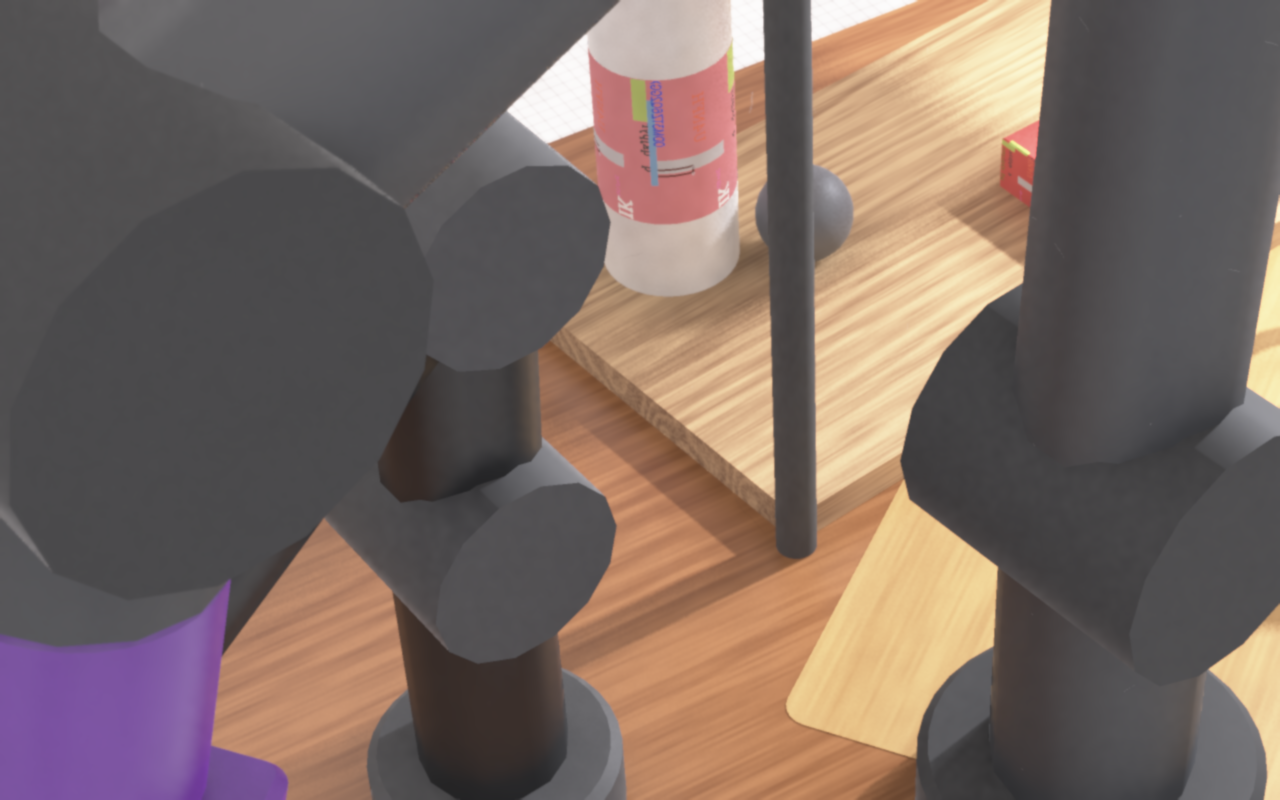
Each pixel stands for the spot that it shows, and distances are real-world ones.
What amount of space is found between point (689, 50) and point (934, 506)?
29.0 centimetres

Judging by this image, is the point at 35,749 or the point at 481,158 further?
the point at 481,158

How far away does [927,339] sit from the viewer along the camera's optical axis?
3.877 feet

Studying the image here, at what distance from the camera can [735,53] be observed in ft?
9.28

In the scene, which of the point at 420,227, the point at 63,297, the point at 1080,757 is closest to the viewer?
the point at 63,297

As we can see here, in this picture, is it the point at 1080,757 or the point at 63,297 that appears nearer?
the point at 63,297

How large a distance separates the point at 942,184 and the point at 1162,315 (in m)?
0.46

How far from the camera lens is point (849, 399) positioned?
3.795 feet

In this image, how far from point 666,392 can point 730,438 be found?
3.9 cm

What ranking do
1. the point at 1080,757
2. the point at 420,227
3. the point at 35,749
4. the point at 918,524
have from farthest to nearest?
1. the point at 918,524
2. the point at 1080,757
3. the point at 420,227
4. the point at 35,749

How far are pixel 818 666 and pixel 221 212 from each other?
604mm

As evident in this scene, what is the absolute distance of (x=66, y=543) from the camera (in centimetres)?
51.6

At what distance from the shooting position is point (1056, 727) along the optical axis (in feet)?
3.06

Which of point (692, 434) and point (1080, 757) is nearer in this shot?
point (1080, 757)

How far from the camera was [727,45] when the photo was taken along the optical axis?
1.14 m

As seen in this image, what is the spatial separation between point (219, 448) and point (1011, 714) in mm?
479

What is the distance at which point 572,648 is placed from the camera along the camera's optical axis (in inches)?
42.66

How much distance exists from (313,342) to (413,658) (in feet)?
1.41

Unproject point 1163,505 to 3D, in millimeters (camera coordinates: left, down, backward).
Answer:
(-156, 31, -834)

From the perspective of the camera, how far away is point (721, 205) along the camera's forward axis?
1190 millimetres

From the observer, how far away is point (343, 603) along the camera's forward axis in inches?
43.60

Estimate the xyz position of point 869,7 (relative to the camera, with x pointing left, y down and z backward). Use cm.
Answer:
(-23.6, -40.3, -287.7)

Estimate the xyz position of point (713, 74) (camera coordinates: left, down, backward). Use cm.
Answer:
(-3.0, -13.3, -114.2)
